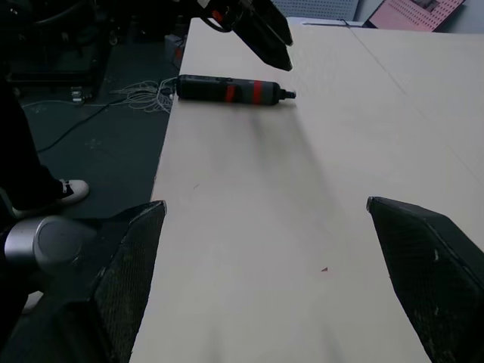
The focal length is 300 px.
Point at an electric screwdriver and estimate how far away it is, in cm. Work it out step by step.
Location: (192, 87)
Opposite edges: (176, 86), (295, 95)
Apparent size = √((295 - 176)² + (95 - 86)²) = 119 px
Physical size ≈ 17.3 cm
Distance from the camera = focal length · physical size / apparent size = 300 · 17.3 / 119 = 43.6 cm
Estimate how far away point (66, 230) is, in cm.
40.3
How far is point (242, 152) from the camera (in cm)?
36.1
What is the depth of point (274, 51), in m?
0.360
